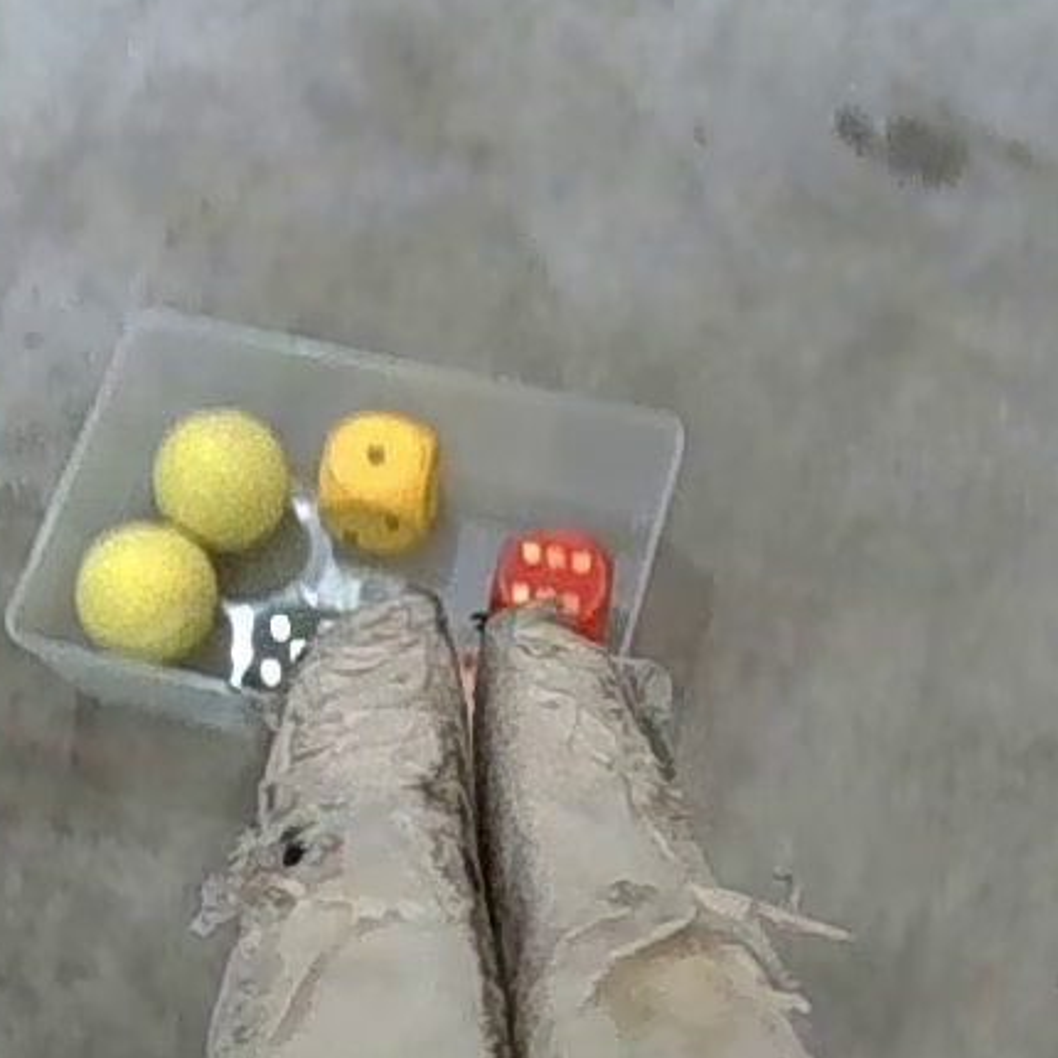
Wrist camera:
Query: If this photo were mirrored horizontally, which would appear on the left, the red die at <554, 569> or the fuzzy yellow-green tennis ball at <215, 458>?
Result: The red die
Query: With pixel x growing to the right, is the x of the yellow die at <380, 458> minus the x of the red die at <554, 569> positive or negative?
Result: Negative
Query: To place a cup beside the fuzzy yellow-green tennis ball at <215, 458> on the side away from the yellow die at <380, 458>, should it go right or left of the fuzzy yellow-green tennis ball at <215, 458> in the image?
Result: Left
